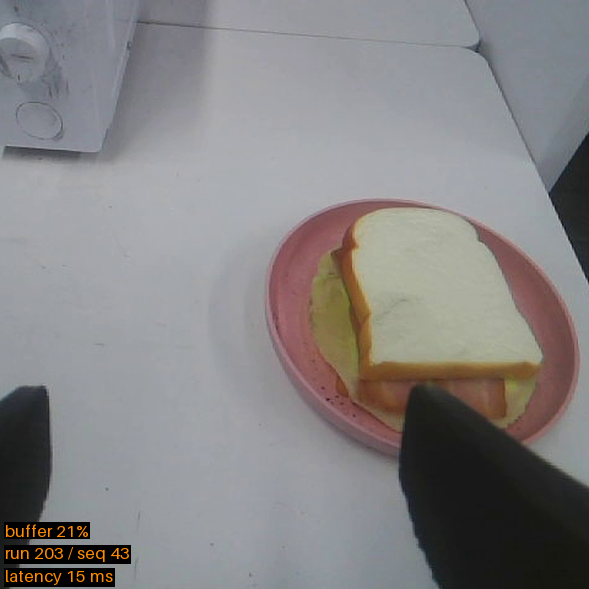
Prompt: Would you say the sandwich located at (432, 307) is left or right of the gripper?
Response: It's right for the sandwich located at (432, 307).

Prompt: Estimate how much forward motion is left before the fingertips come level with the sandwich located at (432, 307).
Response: Approx. 25.3 cm.

